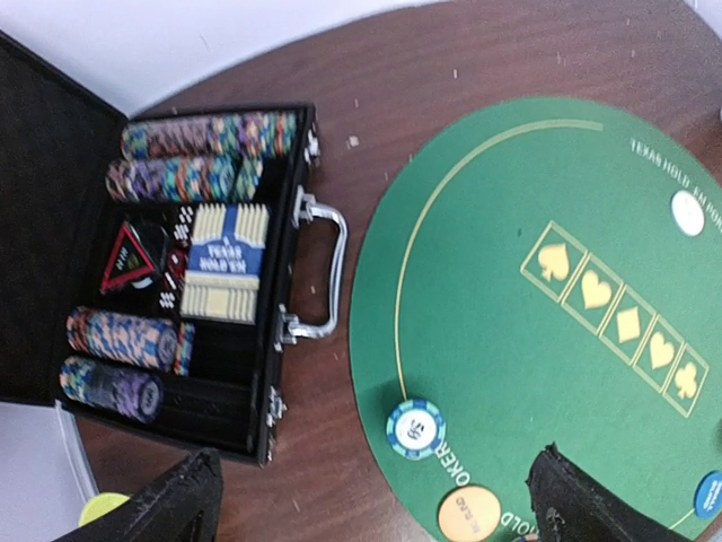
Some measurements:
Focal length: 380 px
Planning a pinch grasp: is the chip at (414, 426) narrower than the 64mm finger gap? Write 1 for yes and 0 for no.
1
